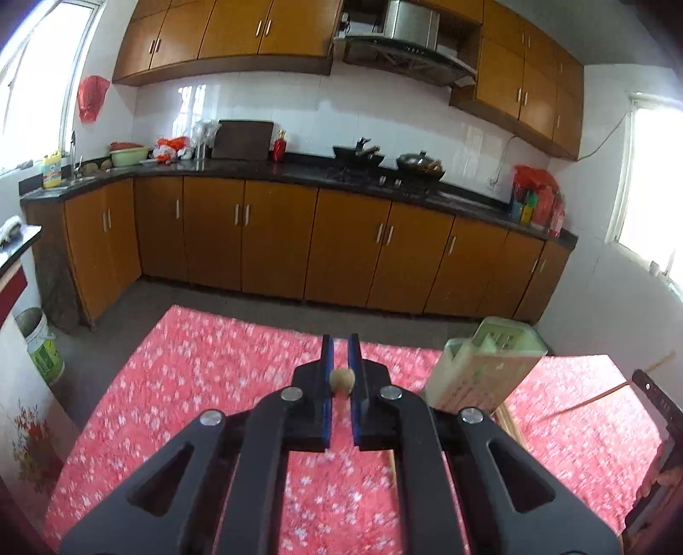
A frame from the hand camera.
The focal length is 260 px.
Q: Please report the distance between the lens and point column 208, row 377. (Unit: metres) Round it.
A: 0.31 metres
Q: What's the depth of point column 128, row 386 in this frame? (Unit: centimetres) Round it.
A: 25 centimetres
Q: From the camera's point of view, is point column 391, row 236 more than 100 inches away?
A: no
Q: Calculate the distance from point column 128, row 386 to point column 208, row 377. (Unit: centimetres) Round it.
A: 12 centimetres
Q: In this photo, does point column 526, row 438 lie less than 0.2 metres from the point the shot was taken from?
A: no
